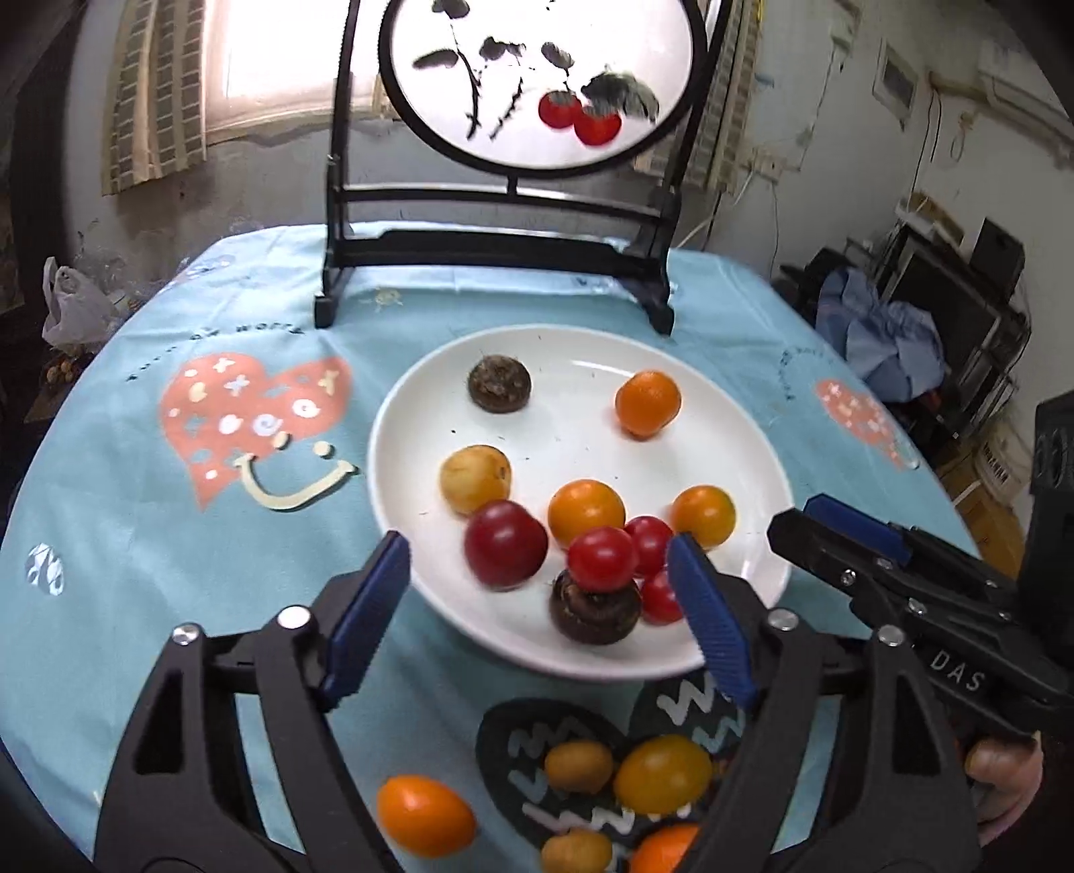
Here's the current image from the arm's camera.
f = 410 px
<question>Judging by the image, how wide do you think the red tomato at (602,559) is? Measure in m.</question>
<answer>0.028 m</answer>
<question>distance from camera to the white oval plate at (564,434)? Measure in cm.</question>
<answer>27.6 cm</answer>
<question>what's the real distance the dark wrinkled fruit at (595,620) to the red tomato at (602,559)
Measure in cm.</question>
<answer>3.1 cm</answer>
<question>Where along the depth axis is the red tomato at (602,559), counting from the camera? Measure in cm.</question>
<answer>15.8 cm</answer>
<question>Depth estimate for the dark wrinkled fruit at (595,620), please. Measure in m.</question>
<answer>0.164 m</answer>
